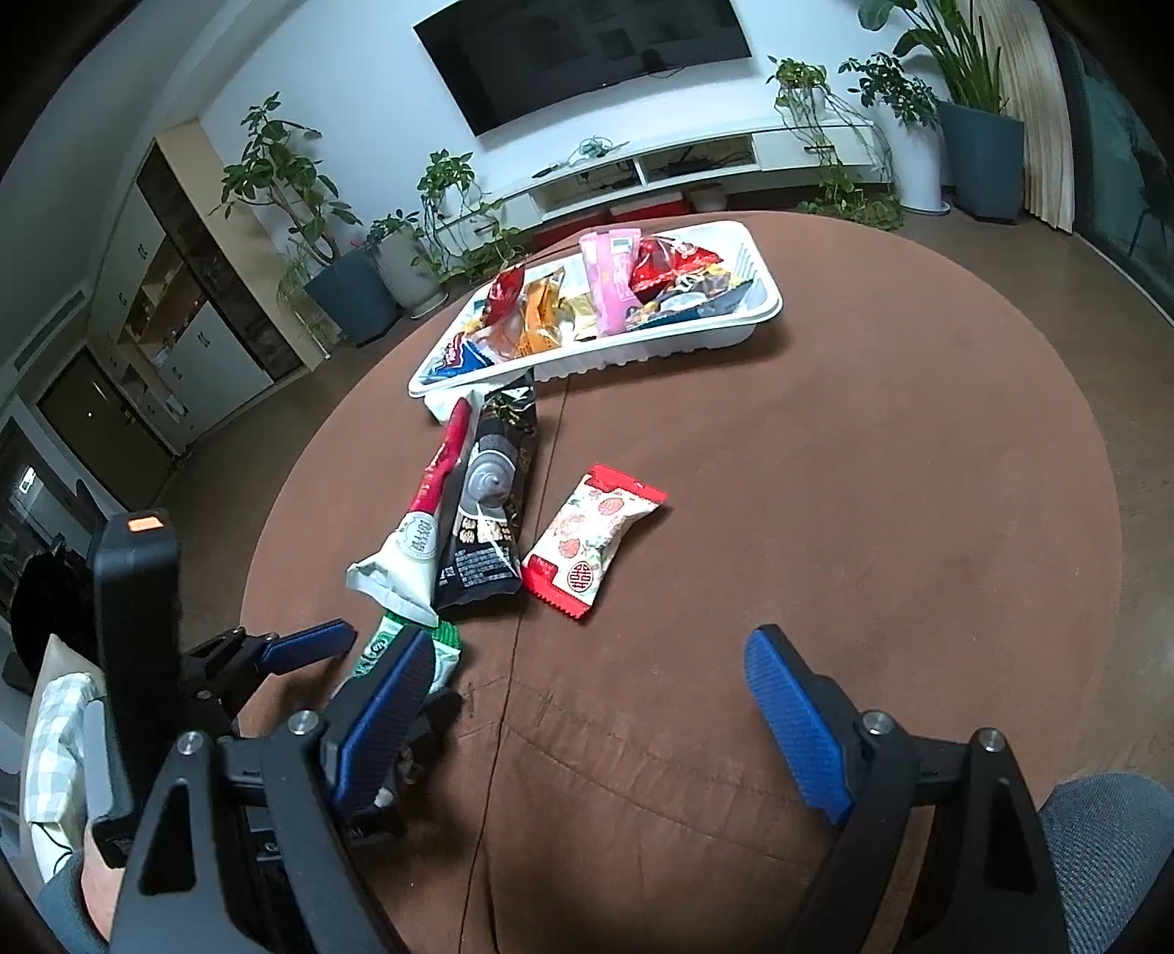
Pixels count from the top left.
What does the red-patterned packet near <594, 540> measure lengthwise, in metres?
about 0.07 metres
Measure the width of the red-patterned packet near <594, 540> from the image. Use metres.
about 0.03 metres
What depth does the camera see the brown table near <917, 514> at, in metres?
about 0.16 metres
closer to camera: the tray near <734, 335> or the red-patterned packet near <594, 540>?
the red-patterned packet
